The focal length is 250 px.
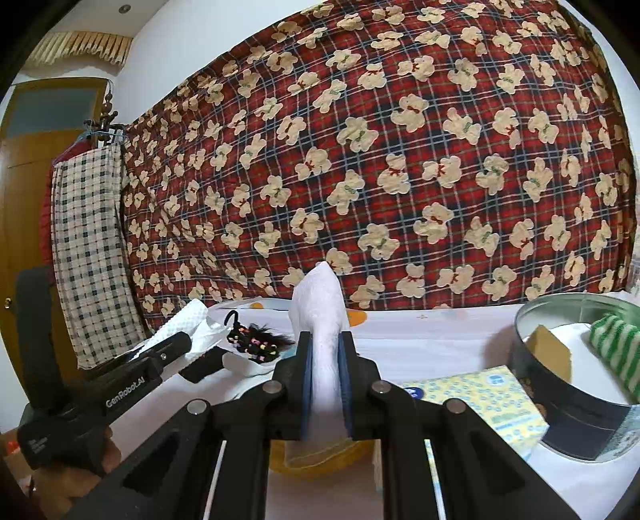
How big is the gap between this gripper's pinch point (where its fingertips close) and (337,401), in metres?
0.04

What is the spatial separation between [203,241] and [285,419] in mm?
660

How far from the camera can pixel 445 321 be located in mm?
401

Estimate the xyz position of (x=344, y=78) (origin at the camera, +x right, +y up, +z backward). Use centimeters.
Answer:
(4.4, 39.5, -37.4)

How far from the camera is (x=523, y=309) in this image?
0.24 meters

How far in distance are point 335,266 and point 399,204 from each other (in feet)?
0.58

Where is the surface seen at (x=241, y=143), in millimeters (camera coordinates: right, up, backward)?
(-192, 314, -498)

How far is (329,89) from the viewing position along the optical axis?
15.42 inches

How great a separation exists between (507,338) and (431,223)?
236 millimetres

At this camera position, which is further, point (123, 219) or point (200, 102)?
point (123, 219)

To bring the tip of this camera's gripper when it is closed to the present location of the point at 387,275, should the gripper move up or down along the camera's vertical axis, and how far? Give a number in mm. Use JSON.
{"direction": "up", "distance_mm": 38}

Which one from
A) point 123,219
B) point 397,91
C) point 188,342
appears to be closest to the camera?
point 188,342

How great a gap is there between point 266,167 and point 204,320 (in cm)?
39.2

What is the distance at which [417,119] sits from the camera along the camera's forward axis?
35.0cm

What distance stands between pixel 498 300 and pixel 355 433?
48.5cm

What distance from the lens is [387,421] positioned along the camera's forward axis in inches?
2.48

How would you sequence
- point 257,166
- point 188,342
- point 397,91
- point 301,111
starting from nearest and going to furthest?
point 188,342 → point 397,91 → point 301,111 → point 257,166

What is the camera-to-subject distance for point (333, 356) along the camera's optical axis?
0.10 metres

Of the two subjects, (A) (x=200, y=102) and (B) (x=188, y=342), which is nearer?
(B) (x=188, y=342)

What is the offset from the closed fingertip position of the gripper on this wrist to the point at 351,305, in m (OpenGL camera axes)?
(0.061, -0.029, -0.397)

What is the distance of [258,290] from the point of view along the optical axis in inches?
24.13

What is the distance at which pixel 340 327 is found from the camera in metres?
0.12

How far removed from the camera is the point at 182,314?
0.20 metres

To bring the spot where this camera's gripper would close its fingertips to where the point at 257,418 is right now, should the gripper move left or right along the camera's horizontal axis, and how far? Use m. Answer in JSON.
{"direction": "left", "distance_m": 0.021}

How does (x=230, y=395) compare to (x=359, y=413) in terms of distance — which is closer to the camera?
(x=359, y=413)

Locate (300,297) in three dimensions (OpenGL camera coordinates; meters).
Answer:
(-0.014, -0.014, -0.152)

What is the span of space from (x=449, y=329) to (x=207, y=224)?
615 millimetres
